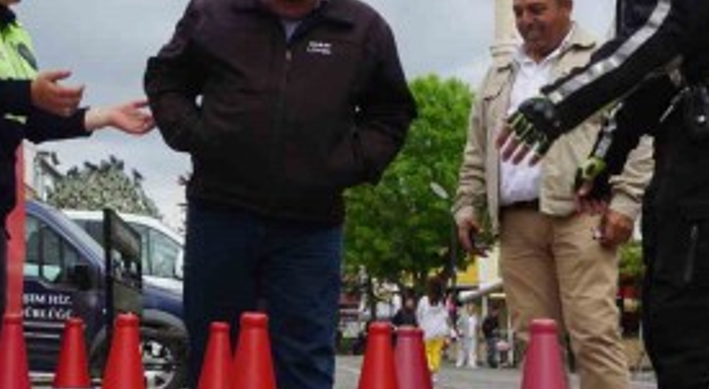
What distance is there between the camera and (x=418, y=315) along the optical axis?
27680mm

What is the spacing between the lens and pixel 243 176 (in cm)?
441

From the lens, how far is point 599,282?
5.32 m

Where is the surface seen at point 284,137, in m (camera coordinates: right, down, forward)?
(-0.23, -0.19, 4.39)

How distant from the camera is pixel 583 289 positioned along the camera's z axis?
5.32 m

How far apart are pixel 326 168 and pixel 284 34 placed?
479 mm

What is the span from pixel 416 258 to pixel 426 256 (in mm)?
498

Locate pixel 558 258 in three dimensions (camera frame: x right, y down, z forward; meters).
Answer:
(0.81, 0.26, 5.40)

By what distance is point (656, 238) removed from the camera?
395 cm

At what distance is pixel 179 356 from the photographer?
12.9m

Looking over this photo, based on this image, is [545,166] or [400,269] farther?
[400,269]

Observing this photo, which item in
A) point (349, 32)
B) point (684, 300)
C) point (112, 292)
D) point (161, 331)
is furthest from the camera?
point (161, 331)

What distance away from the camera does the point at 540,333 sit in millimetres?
3192

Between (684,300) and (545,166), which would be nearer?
(684,300)

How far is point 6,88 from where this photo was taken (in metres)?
4.48

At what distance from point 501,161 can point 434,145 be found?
187 ft

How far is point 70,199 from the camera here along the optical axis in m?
55.4

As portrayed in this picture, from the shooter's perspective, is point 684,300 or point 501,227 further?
point 501,227

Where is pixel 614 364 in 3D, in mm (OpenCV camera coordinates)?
(1014, 665, 5276)

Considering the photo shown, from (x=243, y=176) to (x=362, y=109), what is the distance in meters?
0.58

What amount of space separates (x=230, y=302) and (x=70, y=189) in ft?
174

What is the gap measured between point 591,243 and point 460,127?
57.0 meters

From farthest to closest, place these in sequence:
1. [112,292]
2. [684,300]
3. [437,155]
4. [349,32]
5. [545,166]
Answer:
[437,155]
[112,292]
[545,166]
[349,32]
[684,300]
